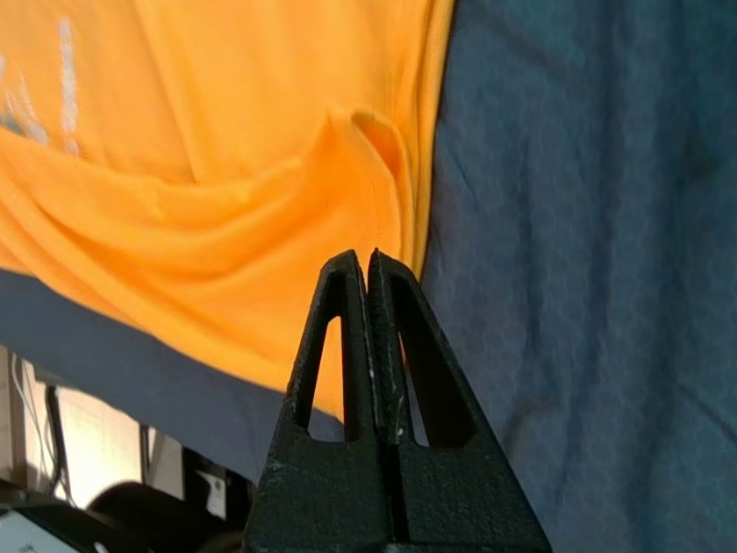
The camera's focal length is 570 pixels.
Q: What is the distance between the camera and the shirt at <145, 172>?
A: Somewhere near 11.3 inches.
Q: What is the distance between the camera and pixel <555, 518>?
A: Somewhere near 8.2 inches.
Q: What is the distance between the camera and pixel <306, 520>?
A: Somewhere near 2.7 inches.
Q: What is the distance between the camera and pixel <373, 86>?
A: Somewhere near 8.4 inches.
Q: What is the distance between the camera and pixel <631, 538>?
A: Somewhere near 7.8 inches.
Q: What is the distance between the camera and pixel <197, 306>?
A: Somewhere near 10.6 inches.
